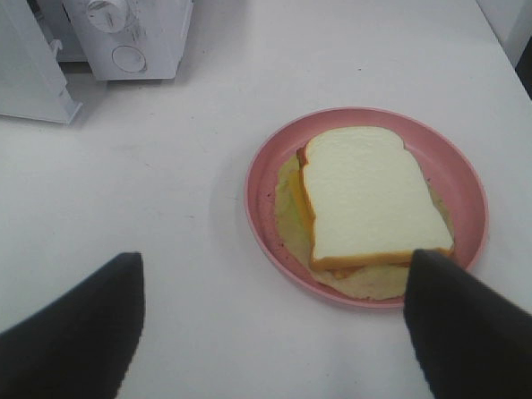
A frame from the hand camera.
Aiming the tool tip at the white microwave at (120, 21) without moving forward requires 14 centimetres left and 5 centimetres up.
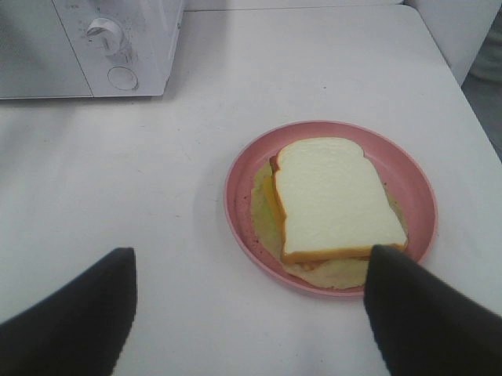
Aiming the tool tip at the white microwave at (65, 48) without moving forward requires 21 centimetres left and 4 centimetres up.
